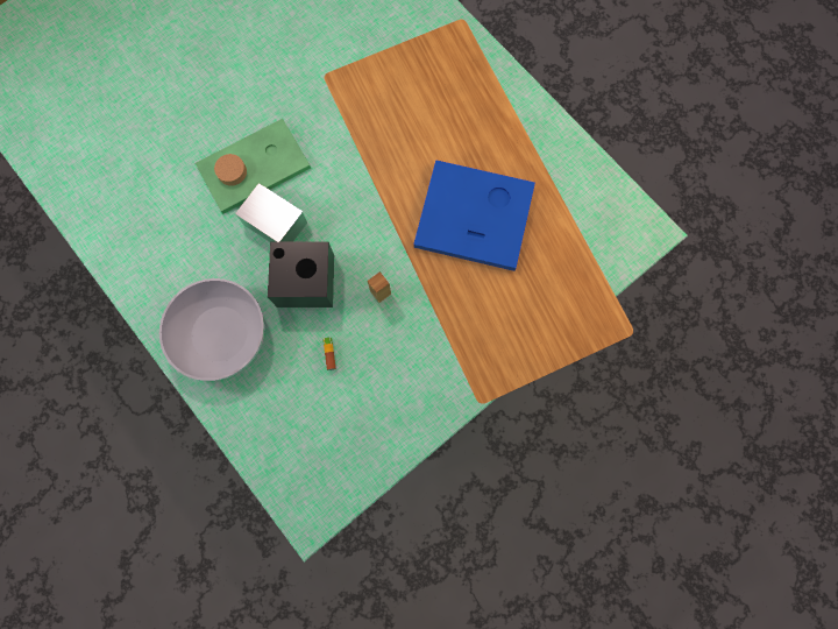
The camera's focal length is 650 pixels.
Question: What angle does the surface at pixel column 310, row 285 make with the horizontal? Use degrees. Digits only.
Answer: 0

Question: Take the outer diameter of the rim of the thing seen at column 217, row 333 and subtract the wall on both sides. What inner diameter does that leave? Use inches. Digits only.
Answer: 5.9

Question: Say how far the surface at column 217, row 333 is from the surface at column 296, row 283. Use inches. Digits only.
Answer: 6.3

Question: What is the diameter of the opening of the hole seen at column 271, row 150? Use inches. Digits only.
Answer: 0.8

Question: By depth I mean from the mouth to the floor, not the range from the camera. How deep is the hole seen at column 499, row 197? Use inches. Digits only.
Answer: 0.2

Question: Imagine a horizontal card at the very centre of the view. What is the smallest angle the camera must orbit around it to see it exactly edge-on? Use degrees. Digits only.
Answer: 77

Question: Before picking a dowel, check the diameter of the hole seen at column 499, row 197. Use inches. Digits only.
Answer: 1.4

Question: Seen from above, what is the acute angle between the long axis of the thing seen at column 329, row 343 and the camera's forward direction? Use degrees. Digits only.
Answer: 8

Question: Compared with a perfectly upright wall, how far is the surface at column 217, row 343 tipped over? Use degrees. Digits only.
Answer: 90

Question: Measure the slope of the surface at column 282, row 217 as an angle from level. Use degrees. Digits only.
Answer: 0

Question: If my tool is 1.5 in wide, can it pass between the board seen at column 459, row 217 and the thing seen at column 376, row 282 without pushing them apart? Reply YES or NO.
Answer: YES

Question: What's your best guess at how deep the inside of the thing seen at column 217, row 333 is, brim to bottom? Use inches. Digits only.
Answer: 1.6

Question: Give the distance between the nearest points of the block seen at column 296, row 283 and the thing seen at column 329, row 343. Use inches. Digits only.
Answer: 2.0

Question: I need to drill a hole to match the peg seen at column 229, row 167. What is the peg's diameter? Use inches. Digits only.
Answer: 1.9

